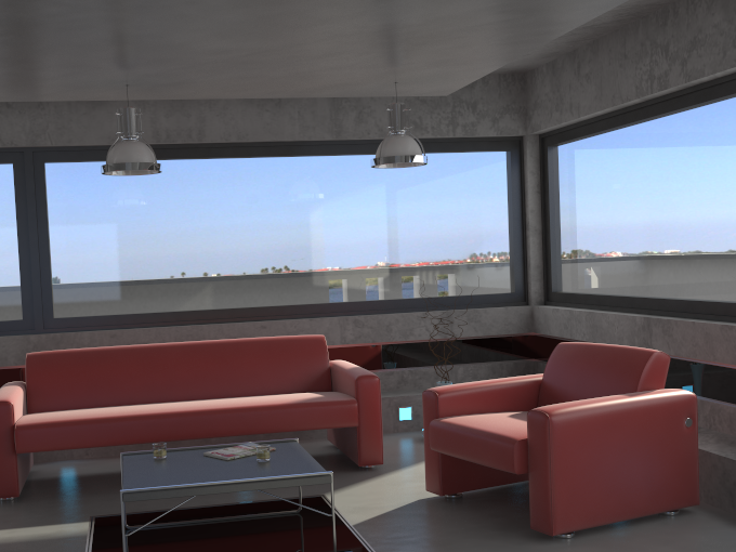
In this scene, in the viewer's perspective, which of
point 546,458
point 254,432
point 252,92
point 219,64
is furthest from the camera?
point 252,92

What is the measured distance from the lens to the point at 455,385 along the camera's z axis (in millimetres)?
5767

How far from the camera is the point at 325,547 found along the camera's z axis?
15.9 feet

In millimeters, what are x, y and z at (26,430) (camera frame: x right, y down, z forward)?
(-2149, 970, 5894)

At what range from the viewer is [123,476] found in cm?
472

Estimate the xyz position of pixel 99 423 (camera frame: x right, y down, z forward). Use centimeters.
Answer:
(-172, 94, 600)

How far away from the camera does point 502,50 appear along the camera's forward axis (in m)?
5.75

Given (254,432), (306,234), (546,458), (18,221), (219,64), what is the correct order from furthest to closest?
(306,234)
(18,221)
(254,432)
(219,64)
(546,458)

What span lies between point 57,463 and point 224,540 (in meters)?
2.65

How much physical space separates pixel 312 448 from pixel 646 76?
11.8ft

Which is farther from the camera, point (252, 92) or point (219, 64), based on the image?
point (252, 92)

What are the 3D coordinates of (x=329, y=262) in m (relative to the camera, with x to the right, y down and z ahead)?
(-0.33, -0.11, 8.26)

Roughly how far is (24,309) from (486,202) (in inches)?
159

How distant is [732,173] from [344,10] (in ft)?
9.36

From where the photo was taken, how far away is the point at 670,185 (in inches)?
266

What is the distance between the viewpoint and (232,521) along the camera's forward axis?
5393 mm

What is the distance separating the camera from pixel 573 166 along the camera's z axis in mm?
8128

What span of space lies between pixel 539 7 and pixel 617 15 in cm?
202

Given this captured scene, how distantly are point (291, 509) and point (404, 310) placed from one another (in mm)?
3043

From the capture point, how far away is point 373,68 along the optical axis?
6.08m

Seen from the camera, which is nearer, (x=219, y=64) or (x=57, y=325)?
(x=219, y=64)

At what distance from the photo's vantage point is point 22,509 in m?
5.80
